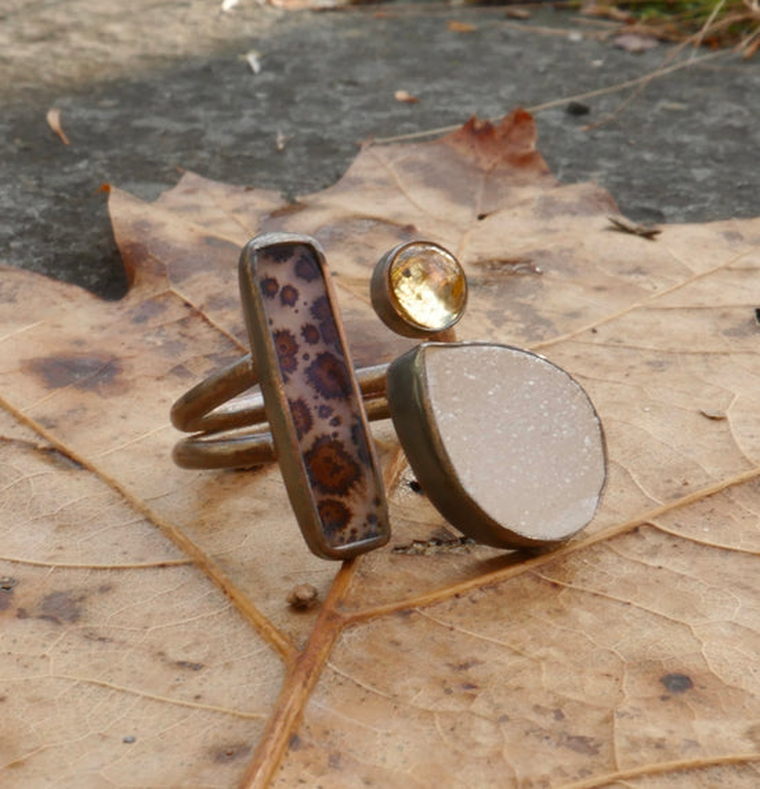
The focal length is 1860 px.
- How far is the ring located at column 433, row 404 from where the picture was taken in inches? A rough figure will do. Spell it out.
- Five inches.
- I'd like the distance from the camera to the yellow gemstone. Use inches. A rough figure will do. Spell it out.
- Five inches.
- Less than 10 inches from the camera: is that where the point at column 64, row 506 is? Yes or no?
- Yes.
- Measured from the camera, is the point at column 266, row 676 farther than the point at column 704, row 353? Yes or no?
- No.
